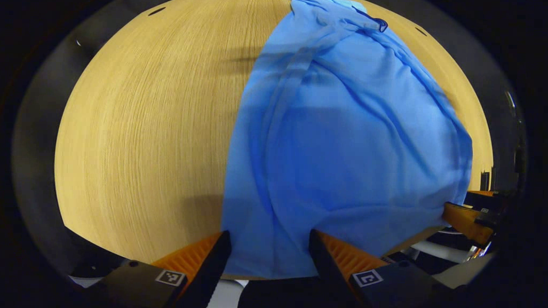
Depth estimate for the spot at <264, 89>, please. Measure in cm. Approximately 15.4 cm
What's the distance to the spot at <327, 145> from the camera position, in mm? Approximately 149 mm
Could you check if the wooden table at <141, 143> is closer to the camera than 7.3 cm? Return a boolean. False
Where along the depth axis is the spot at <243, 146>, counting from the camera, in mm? Approximately 146 mm
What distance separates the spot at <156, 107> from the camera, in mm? Approximately 149 mm
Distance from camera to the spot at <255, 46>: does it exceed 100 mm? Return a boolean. True
